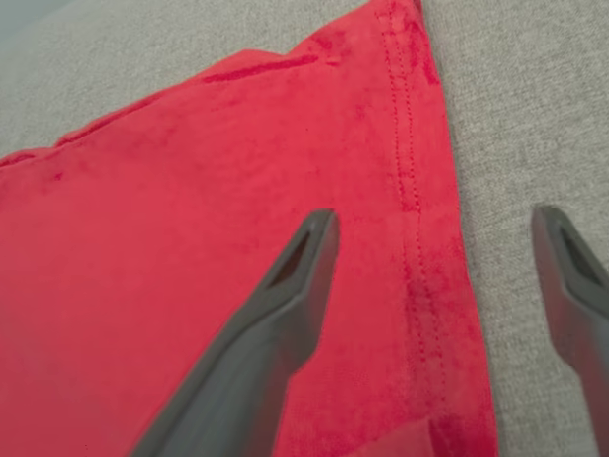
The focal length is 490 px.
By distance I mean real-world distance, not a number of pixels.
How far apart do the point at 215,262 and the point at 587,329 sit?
5.33 inches

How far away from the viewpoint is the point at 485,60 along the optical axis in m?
0.154

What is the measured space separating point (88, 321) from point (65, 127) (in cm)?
12.2

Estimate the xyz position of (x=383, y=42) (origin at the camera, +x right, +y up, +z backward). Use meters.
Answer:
(0.028, 0.067, -0.170)

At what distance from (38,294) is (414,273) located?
0.165 m

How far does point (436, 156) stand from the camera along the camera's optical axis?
0.147m

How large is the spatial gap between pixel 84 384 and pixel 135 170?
0.274ft

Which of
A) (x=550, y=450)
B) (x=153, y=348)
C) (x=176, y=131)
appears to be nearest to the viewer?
(x=550, y=450)

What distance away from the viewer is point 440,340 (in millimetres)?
129

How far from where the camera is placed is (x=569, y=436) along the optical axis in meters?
0.109

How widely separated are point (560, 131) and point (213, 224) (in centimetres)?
12.5

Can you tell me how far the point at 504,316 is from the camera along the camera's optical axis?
0.124m

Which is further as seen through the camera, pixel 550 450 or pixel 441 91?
pixel 441 91

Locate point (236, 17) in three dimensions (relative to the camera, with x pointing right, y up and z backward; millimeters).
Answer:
(-33, 103, -242)

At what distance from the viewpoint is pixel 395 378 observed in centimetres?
13.2

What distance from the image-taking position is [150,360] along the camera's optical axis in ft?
0.601

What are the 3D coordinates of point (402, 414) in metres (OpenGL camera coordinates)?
(0.025, -0.048, -0.128)

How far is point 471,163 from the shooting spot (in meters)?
0.144

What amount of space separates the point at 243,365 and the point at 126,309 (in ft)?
0.440

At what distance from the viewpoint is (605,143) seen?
0.123 m

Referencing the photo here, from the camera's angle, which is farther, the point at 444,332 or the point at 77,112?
the point at 77,112

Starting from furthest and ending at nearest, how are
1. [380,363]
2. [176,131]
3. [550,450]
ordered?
1. [176,131]
2. [380,363]
3. [550,450]

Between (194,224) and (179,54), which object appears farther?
(179,54)
